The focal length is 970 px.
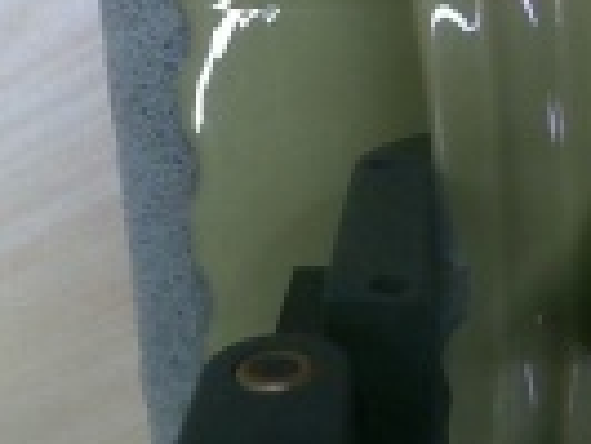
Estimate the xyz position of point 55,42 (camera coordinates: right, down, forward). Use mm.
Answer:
(-50, -39, 214)

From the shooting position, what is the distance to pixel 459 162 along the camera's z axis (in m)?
0.097

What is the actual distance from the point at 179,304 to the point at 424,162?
52 millimetres

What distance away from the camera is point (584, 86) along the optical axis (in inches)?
3.84

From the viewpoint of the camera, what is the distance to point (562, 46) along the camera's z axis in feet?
0.316

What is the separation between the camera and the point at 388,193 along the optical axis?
0.092 metres

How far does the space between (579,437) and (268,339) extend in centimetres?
4.9

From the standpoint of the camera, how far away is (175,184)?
0.440 feet

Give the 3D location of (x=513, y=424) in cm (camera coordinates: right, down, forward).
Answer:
(2.4, 2.2, 10.5)

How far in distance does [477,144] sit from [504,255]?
0.012 metres

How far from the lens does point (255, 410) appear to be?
0.069 meters

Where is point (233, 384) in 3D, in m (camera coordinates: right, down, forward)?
(-0.004, 0.012, 0.072)

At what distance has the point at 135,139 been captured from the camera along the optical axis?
13.4 centimetres

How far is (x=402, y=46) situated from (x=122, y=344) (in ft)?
0.418

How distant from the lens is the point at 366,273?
7.9cm

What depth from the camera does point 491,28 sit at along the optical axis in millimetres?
94

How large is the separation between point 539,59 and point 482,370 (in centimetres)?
3.3
